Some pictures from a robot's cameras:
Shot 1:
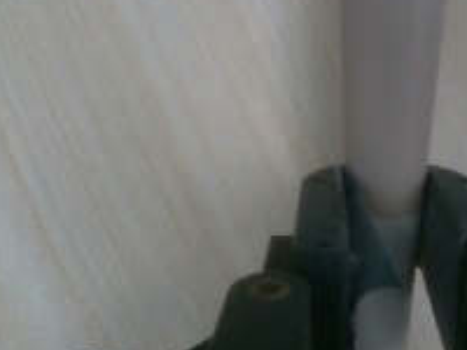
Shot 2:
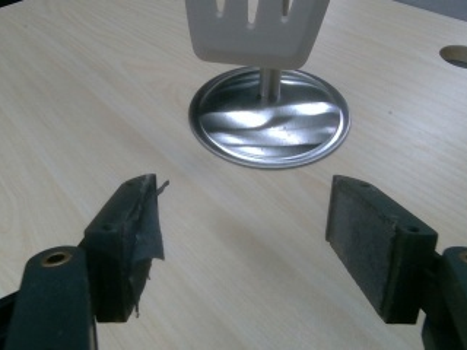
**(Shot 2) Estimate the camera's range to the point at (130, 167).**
26.0 cm

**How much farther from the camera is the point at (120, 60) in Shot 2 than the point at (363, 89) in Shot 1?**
27.8 cm

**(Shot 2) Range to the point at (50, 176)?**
25.5 cm

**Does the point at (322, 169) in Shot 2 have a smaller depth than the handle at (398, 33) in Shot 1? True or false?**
False

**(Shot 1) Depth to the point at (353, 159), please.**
9.1 cm

